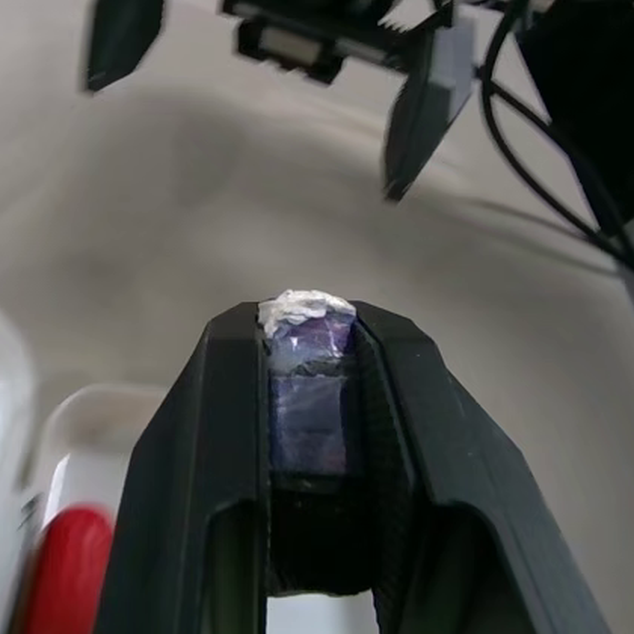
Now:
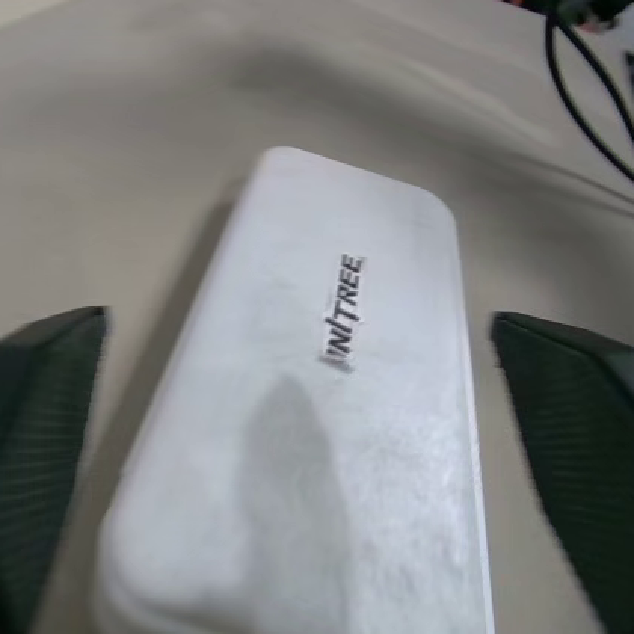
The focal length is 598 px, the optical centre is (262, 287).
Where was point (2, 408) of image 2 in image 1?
on the gripper
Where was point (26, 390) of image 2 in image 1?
on the gripper
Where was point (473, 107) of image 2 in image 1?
[347, 154]
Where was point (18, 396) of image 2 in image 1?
on the gripper
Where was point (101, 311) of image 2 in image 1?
on the gripper
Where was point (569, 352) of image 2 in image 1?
on the gripper
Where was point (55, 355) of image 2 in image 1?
on the gripper
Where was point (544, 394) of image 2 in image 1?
on the gripper
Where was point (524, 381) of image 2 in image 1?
on the gripper
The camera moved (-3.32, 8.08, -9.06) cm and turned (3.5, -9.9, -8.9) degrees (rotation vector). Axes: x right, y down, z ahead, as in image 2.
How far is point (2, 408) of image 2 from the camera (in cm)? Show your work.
Same point in image 1: it moves with the camera, so can't triangulate
Depth by eye ~ 6.5 cm
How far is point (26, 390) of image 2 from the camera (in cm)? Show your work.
Same point in image 1: it moves with the camera, so can't triangulate
Depth by eye ~ 6.8 cm
